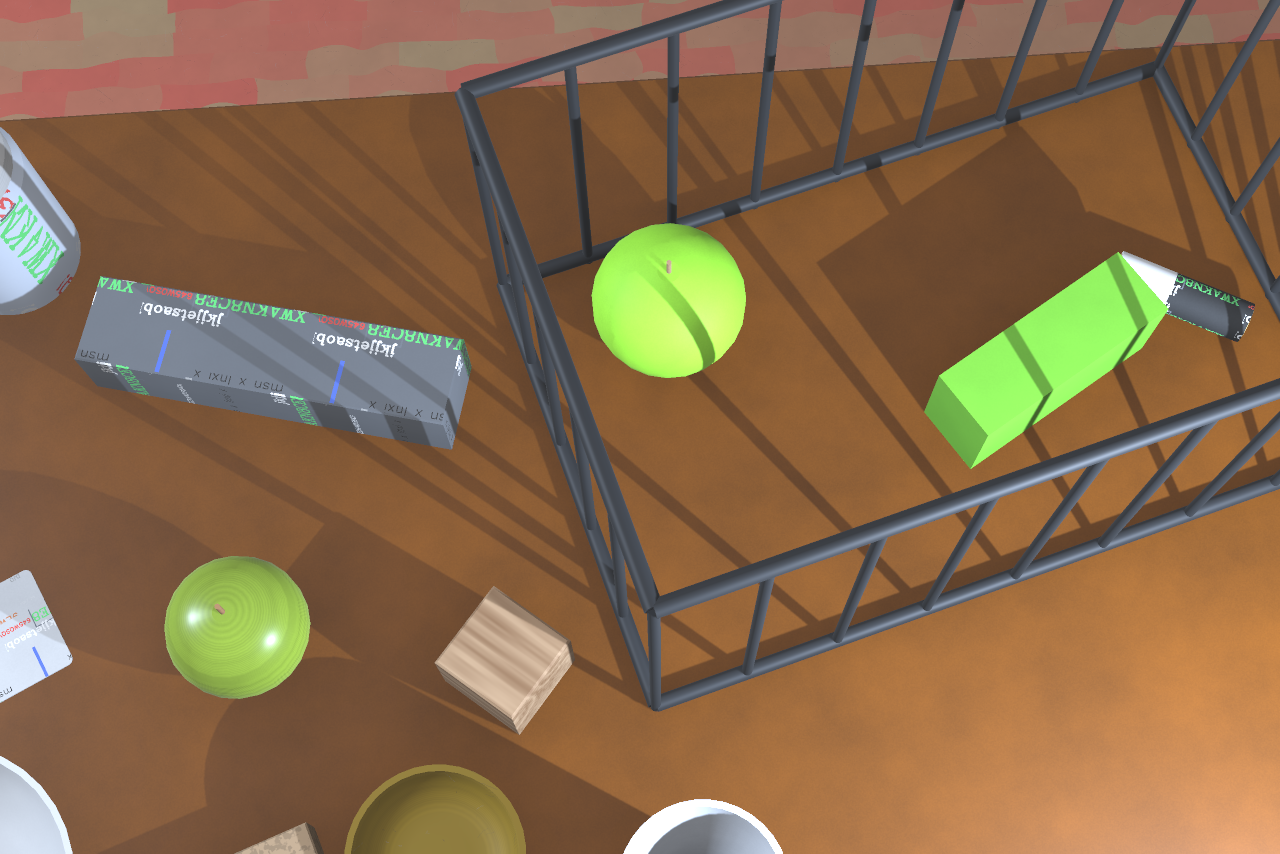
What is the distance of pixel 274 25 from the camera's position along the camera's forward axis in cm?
202.6

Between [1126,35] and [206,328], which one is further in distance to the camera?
[1126,35]

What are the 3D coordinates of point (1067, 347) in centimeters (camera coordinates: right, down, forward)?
(20.4, -3.8, 84.2)

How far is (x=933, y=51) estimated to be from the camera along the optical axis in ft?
6.573

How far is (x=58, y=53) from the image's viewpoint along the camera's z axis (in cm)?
201.7

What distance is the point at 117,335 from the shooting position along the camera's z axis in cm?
86.3

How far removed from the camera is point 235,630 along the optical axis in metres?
0.792

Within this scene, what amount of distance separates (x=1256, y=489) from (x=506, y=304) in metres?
0.382

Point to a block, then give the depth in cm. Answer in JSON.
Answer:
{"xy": [1044, 359], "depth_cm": 84.0}

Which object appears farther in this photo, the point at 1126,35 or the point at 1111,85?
the point at 1126,35

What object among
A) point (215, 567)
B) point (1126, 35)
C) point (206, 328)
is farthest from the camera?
point (1126, 35)

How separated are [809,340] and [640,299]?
108mm

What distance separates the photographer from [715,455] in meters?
0.879

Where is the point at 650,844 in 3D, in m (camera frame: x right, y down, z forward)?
(0.004, 0.177, 0.750)

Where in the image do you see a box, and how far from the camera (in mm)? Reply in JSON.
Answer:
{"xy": [275, 362], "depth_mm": 857}

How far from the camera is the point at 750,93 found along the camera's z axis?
947 mm

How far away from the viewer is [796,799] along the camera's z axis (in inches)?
32.41

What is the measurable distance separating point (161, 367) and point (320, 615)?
14.3cm

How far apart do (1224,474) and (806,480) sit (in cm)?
19.7
